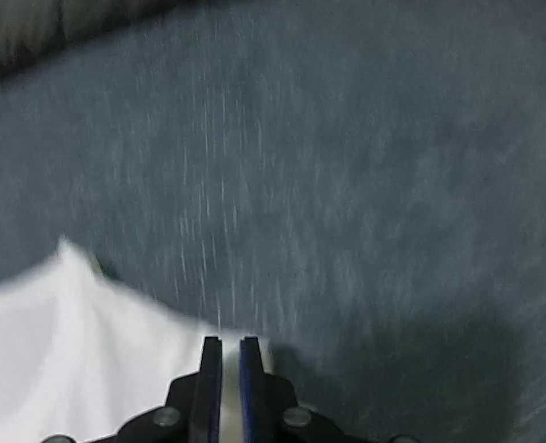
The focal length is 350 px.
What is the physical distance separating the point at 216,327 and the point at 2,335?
0.148 meters

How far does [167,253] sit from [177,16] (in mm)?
381

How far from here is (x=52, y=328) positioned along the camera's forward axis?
168mm

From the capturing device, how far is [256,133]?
9.47 inches

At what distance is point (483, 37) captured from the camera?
0.921 ft

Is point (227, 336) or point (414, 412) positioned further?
point (227, 336)

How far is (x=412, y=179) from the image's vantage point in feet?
0.646

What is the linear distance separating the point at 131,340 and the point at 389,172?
171 mm

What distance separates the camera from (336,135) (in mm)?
227

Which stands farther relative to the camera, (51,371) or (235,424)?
(51,371)

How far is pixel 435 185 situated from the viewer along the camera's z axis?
0.192m

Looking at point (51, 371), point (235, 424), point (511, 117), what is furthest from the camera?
point (511, 117)

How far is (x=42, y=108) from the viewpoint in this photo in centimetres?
34.1

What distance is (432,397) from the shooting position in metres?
0.129

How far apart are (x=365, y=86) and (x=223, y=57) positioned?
146 mm

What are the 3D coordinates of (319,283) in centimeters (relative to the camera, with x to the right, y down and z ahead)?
(2.3, 3.0, 17.0)

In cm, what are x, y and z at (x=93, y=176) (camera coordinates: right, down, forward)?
(-13.9, -3.8, 24.7)

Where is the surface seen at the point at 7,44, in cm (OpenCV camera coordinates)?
(-37.7, -28.0, 36.1)

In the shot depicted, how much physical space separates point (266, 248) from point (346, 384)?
0.268 feet

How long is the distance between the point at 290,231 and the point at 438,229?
0.268 feet

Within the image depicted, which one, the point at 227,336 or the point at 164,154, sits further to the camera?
the point at 164,154

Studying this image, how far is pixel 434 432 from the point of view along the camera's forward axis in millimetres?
120

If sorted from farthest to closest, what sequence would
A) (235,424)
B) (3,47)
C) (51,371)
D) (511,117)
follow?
(3,47) > (511,117) > (51,371) > (235,424)
